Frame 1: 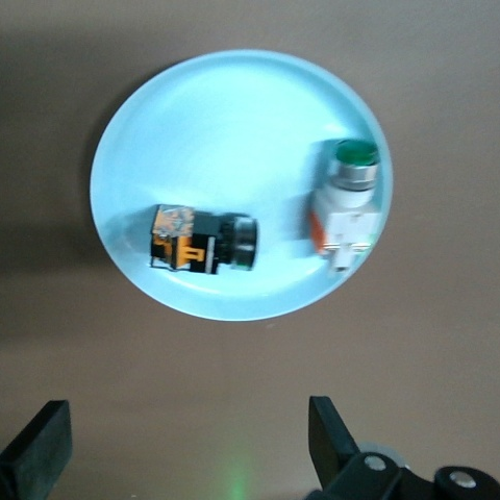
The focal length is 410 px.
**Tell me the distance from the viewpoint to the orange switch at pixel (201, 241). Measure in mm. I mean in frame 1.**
Roughly 245 mm

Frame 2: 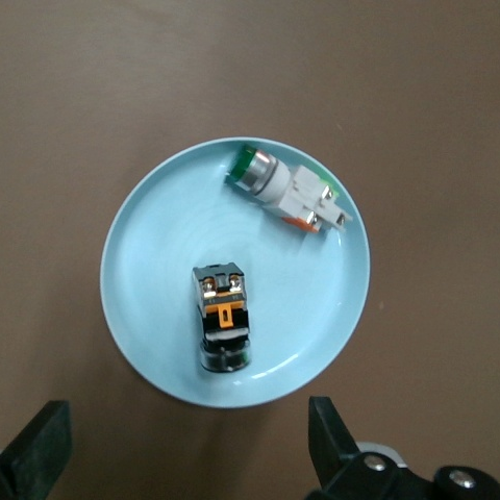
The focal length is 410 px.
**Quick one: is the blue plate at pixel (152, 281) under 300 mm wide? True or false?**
True

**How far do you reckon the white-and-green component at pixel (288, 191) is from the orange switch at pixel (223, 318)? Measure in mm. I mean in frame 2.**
Roughly 88 mm

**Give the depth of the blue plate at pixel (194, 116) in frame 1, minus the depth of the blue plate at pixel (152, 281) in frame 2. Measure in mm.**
-39 mm

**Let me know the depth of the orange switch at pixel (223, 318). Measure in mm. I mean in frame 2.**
Roughly 253 mm

